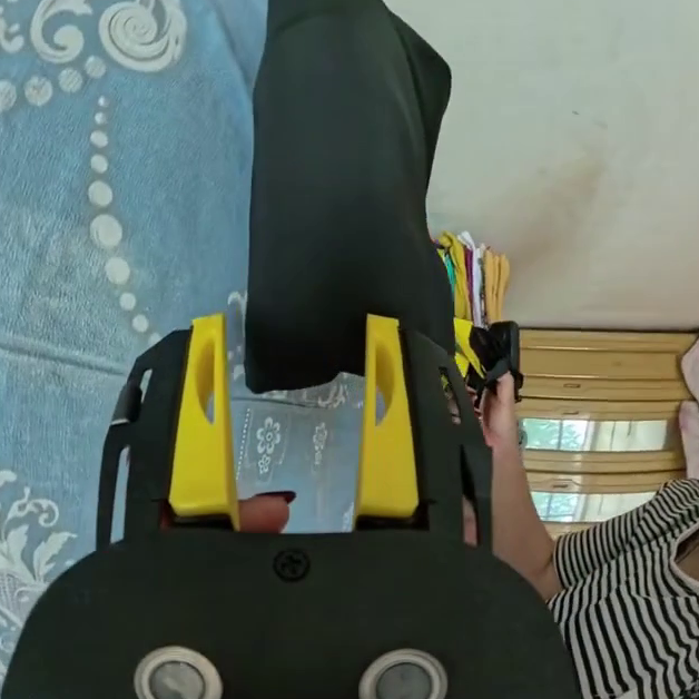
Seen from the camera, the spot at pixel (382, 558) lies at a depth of 5.2 centimetres.
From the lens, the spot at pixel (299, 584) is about 4.6 centimetres away.
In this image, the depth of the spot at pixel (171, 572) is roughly 4.2 centimetres.
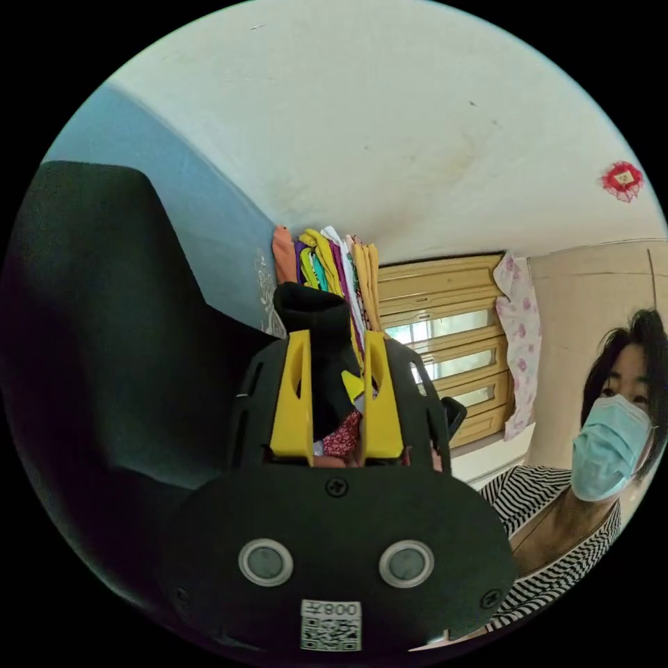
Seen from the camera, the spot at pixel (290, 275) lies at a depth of 63.2 centimetres.
